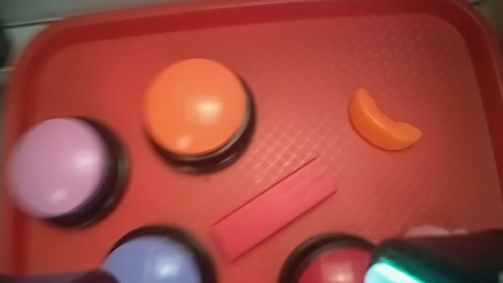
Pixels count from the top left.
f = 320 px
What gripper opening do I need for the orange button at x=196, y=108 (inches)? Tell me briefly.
roughly 3.0 inches
